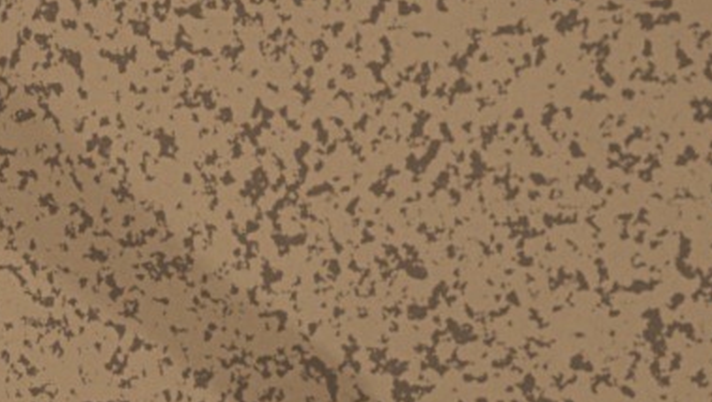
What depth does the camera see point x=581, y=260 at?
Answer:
About 187 millimeters
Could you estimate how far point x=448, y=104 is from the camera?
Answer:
About 193 millimeters
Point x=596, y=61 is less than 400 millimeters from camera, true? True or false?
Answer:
True
